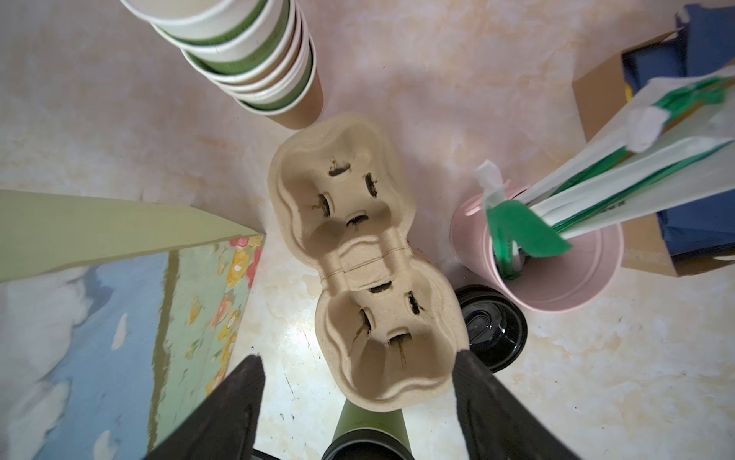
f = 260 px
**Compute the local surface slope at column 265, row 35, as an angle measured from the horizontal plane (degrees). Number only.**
84

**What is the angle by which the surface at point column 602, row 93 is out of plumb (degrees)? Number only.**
0

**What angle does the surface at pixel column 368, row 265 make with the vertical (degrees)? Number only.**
86

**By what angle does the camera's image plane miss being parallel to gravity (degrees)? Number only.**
86

